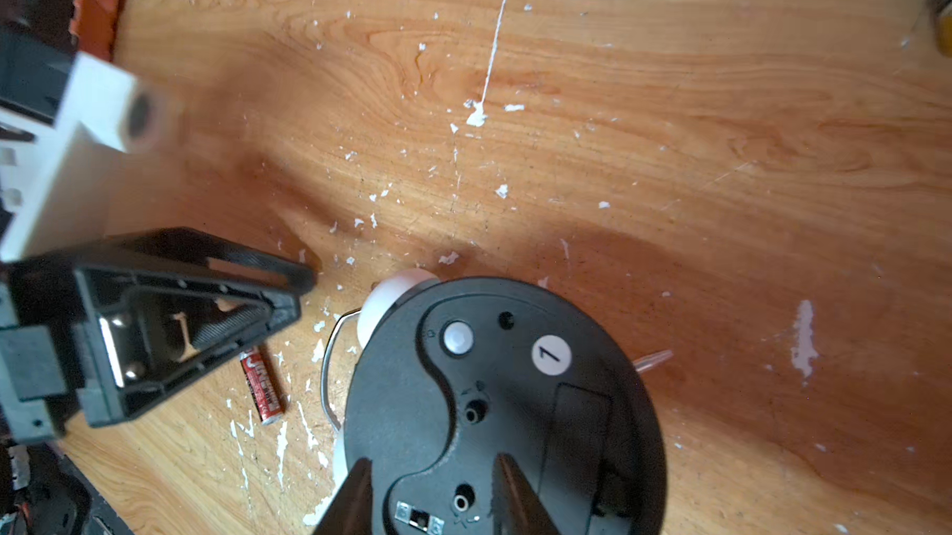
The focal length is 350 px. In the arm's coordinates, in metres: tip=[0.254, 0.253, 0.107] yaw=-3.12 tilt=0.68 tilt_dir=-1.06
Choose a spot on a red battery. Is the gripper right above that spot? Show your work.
Red battery: at (263, 387)
Where the gripper would land: (473, 436)
Error right in the image ≈ -0.149 m
Error up in the image ≈ -0.001 m
Image right, in the arm's axes = (cos(yaw), sin(yaw)) = (cos(-3.12), sin(-3.12)) = (-1.000, -0.022)
Image up, in the arm's axes = (-sin(yaw), cos(yaw)) = (0.022, -1.000)
Move = error right · image right + error up · image up = -0.149 · (-1.000, -0.022) + (-0.001) · (0.022, -1.000) = (0.149, 0.004) m
Target = tip + move = (0.254, 0.253) + (0.149, 0.004) = (0.403, 0.257) m
Length of the move = √(0.149² + 0.004²) = 0.149 m
Lined up (within 0.02 m)? 0.149 ≥ 0.02, so no
